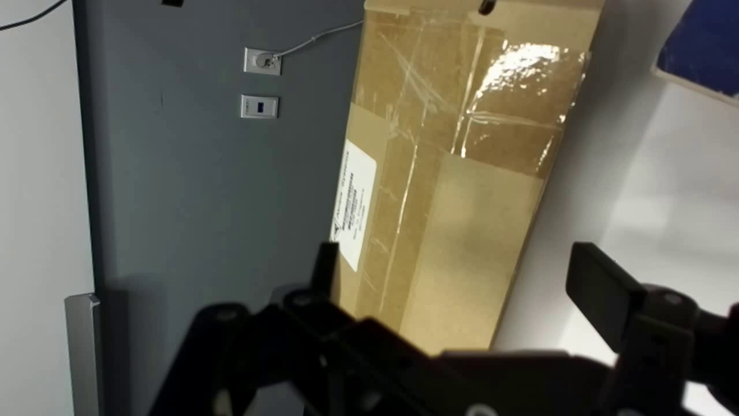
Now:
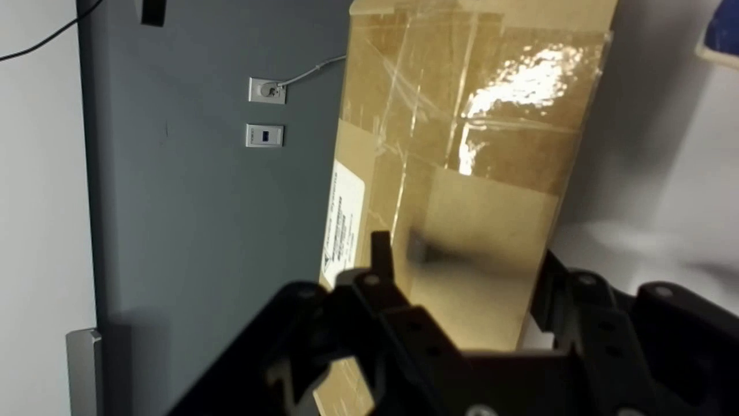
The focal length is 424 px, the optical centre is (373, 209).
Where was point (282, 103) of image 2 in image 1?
[277, 74]
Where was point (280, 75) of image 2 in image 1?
[276, 46]
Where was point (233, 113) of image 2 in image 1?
[227, 85]
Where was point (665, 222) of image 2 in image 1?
[629, 192]
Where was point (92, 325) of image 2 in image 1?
[90, 290]
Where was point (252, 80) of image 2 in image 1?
[247, 50]
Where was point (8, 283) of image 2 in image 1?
[7, 249]
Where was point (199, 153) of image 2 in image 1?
[194, 123]
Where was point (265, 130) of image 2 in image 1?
[260, 102]
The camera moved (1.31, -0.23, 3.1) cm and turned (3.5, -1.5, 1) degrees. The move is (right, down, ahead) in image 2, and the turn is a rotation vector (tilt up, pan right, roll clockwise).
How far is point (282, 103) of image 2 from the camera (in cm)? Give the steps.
Same point in image 1: (277, 74)
Lens distortion: small
With the camera's turn undone = (277, 74) rotated by (-3.5, 1.5, -1) degrees = (288, 104)
Disparity in x = 288 - 282 = 6 px, too small to triangulate
Estimated depth ≈ 129.6 cm
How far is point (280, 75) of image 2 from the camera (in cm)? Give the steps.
Same point in image 1: (276, 46)
Lens distortion: small
With the camera's turn undone = (276, 46) rotated by (-3.5, 1.5, -1) degrees = (287, 77)
Disparity in x = 287 - 280 = 7 px, too small to triangulate
Estimated depth ≈ 126.7 cm
